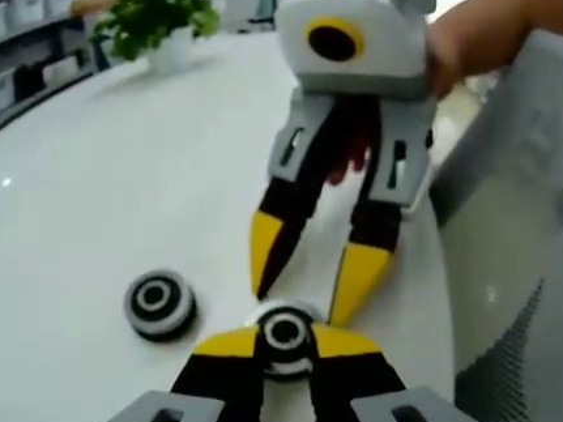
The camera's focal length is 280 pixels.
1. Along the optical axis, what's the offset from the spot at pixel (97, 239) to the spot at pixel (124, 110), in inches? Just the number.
9.8
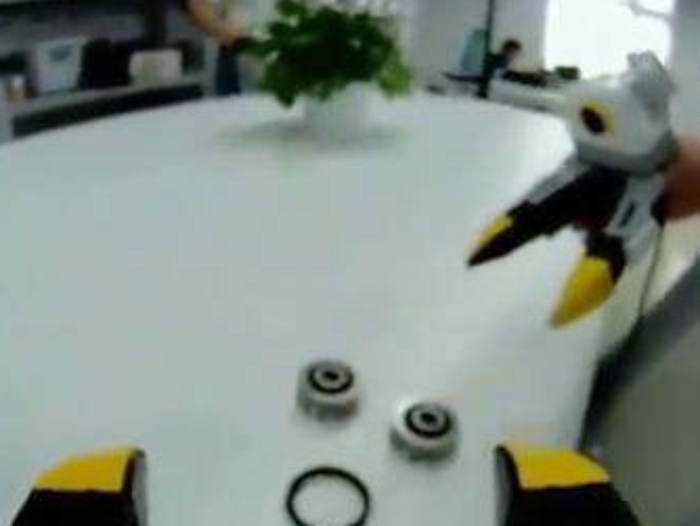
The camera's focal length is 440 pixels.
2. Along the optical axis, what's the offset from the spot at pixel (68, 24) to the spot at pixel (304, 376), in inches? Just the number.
-63.2
